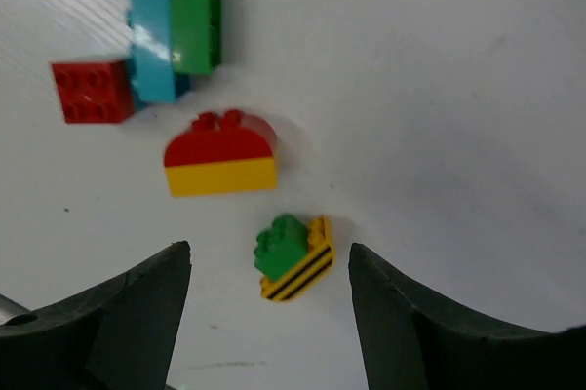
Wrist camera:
Question: To help someone find the small red block at (93, 92), should I tell them to look left of the yellow-black striped brick at (303, 275) in the image?
1: yes
2: no
Answer: 1

Question: Starting at the dark green brick at (196, 20) and applying the offset to the small red block at (93, 92) twice, on which side of the small red block at (93, 92) do you land, right or left?
1: right
2: left
Answer: 2

Question: Trimming a strip off just one side edge, which side, right or left, would you crop to cut out the dark green brick at (196, 20) but keep the yellow-black striped brick at (303, 275)?
1: left
2: right
Answer: 1

